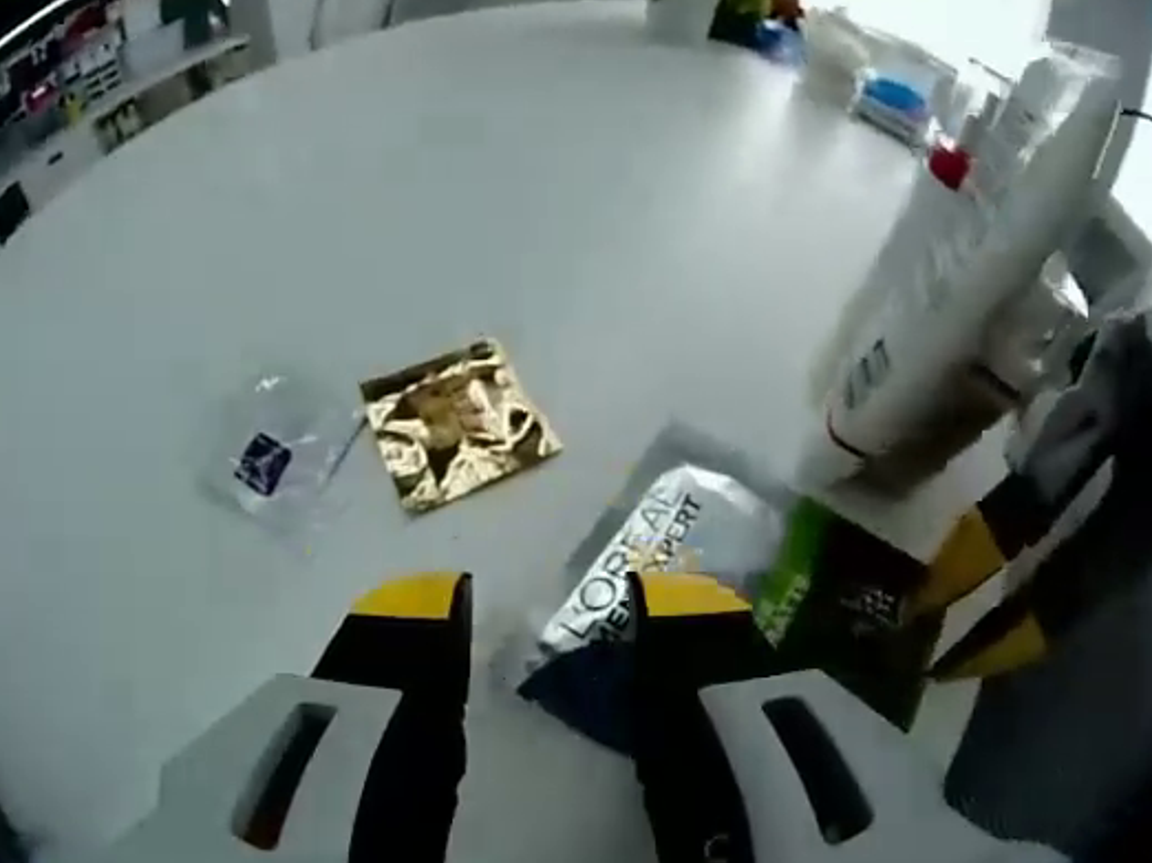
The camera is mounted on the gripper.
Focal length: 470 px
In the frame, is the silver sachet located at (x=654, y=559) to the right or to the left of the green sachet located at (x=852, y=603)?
left
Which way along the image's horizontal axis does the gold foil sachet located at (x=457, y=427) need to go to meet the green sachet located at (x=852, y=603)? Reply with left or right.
right
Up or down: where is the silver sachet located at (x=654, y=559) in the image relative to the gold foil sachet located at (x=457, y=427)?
down
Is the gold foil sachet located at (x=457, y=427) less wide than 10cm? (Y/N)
Y
